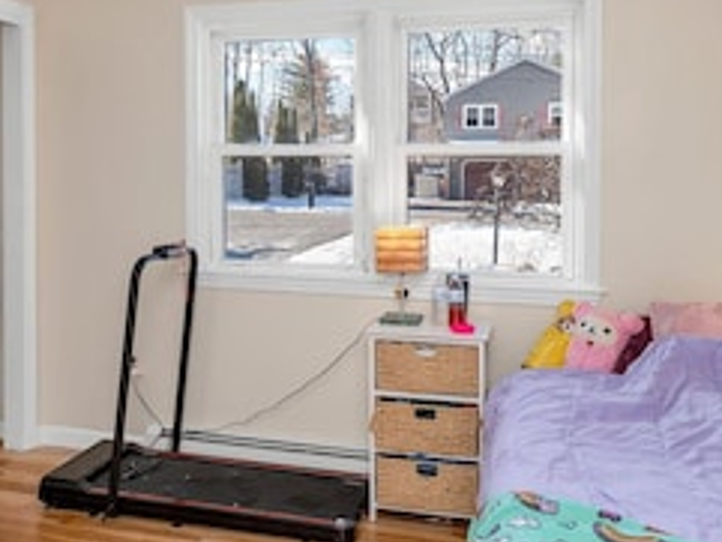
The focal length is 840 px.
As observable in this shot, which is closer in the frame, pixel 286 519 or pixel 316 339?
pixel 286 519

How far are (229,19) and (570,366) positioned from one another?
211 cm

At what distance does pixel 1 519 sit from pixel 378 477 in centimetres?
149

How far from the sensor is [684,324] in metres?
3.08

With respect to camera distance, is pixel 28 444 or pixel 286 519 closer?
pixel 286 519

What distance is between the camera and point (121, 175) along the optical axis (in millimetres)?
3904

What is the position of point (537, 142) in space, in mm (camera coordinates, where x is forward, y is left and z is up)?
(3565, -736, 557)

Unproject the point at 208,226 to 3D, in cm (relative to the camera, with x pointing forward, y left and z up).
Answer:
(390, 73, 22)

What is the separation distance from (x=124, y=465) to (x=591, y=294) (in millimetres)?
2080

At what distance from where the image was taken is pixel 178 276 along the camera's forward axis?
393 cm

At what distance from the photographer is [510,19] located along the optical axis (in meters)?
3.52

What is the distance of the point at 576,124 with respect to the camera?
3.49 m

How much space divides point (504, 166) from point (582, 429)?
140cm

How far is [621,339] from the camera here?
318cm

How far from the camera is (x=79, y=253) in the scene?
401 cm

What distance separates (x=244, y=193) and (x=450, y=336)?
1.27 meters

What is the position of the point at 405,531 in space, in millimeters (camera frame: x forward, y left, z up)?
(3294, -157, -974)

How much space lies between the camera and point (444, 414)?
10.9ft

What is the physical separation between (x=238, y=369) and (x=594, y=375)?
1.64 metres

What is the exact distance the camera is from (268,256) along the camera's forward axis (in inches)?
155

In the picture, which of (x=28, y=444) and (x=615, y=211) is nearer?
(x=615, y=211)
